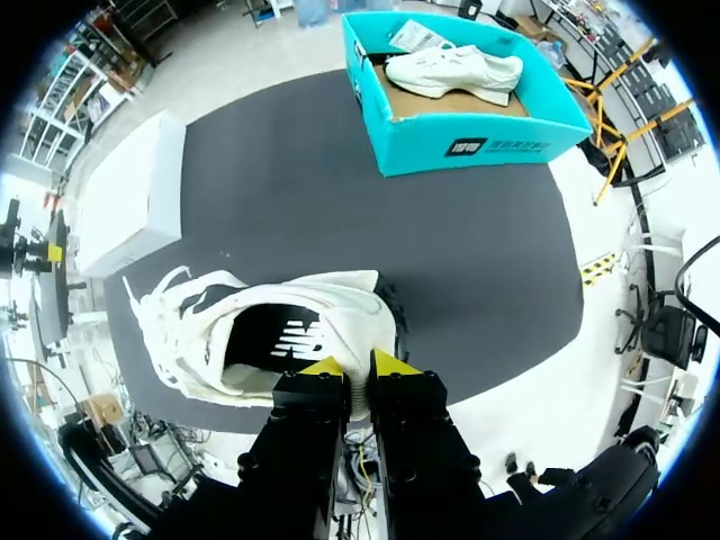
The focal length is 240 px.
(1) Is the separation between the spot at pixel <473, 223> and the camera under 53 cm? Reply YES or NO.
Solution: YES
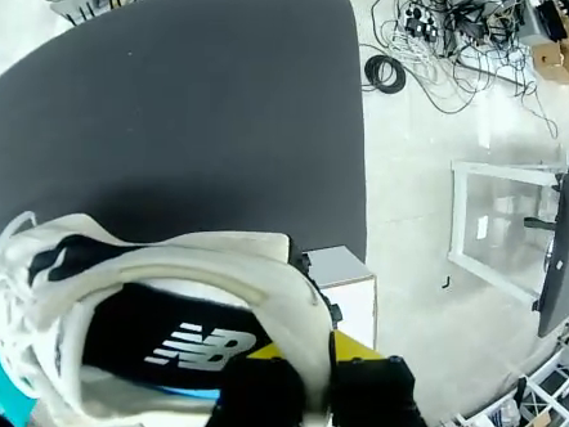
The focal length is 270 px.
(2) Is the separation between the spot at pixel <361, 363> and the camera under 4 cm? Reply YES or NO.
Solution: NO
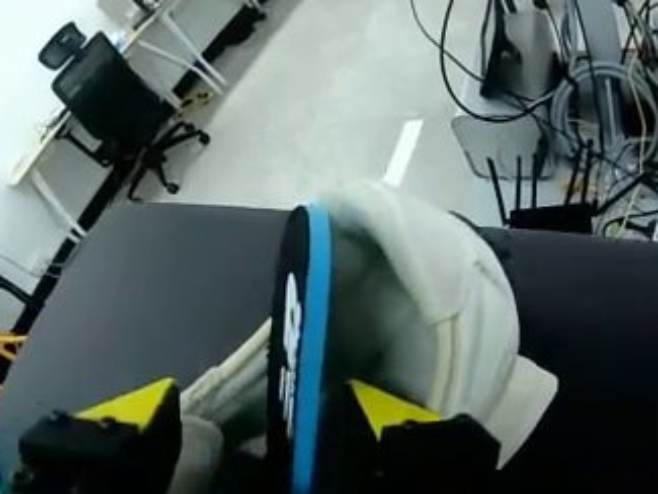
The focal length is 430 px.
(3) Is the separation between the spot at pixel <290, 25> and the camera under 200 cm? Reply YES or NO.
Solution: NO
